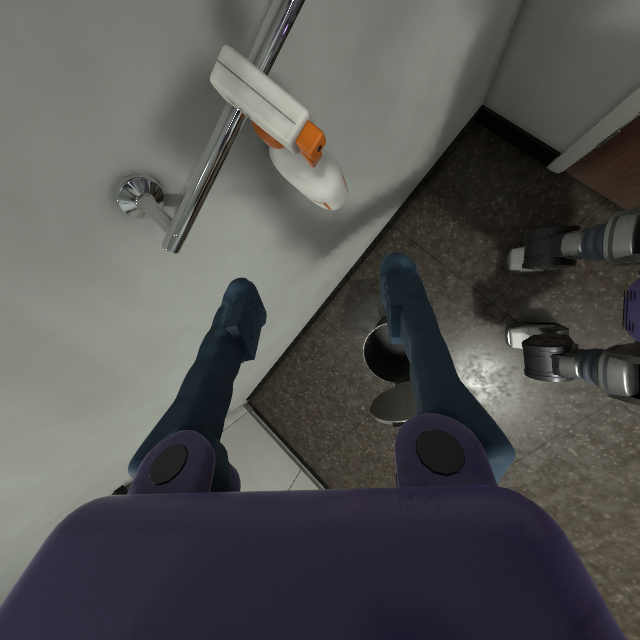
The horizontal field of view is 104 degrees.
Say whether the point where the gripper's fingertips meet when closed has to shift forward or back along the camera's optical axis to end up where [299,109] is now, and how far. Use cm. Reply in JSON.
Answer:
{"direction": "forward", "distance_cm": 2.2}

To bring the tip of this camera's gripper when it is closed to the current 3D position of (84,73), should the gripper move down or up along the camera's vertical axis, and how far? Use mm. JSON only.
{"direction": "up", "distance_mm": 163}

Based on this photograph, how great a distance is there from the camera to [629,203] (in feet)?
2.92

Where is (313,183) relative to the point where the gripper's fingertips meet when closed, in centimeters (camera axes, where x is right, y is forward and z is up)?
(-0.7, 15.5, 14.5)

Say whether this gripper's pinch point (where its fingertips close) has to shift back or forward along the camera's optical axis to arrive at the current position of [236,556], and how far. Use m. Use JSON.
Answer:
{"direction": "back", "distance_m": 0.099}

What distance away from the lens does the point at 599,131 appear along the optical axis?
2.407 feet

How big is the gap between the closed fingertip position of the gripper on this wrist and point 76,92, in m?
0.24

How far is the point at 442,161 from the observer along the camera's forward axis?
1.07m

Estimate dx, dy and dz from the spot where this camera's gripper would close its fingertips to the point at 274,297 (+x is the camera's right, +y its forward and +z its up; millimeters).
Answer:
(-137, 612, 52)

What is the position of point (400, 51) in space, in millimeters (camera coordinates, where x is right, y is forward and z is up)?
(135, 412, 449)

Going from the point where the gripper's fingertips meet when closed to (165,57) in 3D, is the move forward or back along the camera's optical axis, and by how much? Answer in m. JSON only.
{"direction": "forward", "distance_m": 0.070}

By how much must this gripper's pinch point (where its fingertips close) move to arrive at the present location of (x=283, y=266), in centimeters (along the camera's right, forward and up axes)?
(-9.5, 51.1, 12.4)

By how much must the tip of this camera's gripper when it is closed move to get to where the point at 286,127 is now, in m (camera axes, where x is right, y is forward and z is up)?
(-0.021, 0.027, 0.110)

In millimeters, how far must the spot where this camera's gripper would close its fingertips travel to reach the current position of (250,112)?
134

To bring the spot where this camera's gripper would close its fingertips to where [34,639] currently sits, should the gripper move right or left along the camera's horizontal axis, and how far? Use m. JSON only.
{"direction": "left", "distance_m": 0.038}

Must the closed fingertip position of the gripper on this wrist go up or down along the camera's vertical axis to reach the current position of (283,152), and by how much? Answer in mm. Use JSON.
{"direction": "up", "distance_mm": 146}

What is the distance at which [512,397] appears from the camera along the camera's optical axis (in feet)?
3.74

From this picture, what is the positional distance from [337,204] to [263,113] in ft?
0.75
